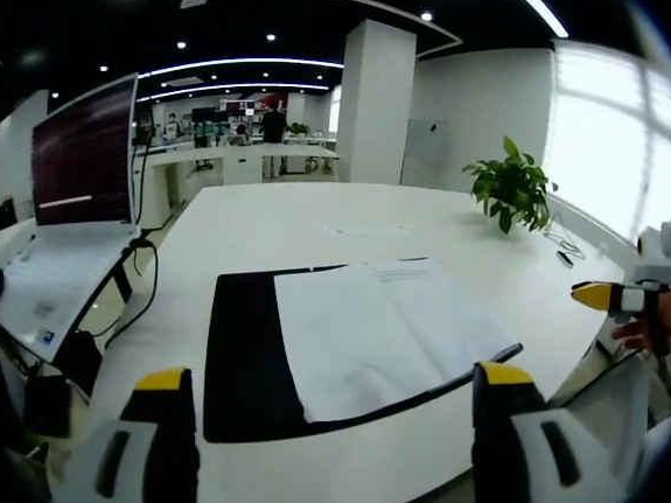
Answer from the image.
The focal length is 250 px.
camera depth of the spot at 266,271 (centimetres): 46.9
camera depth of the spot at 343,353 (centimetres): 30.9
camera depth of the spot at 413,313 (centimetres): 38.2
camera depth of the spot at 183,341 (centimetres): 29.0
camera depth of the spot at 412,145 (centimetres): 348.1
